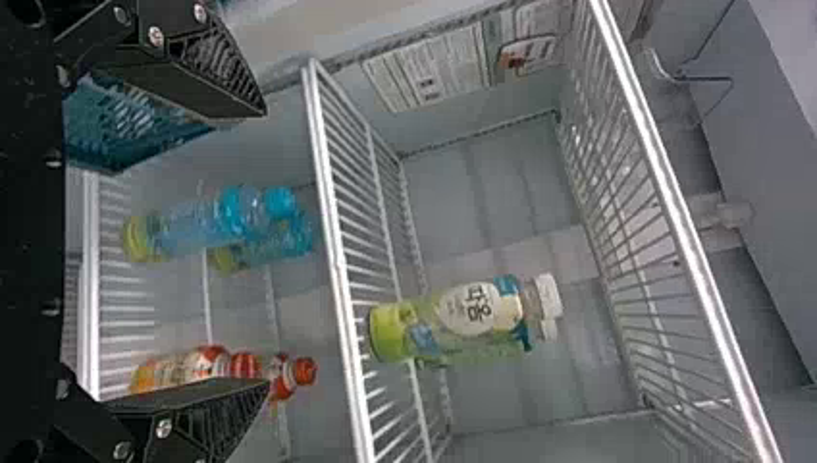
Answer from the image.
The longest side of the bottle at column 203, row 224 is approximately 8.1 in.
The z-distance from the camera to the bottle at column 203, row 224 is 18.0 in.
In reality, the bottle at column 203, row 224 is 2.1 in wide.
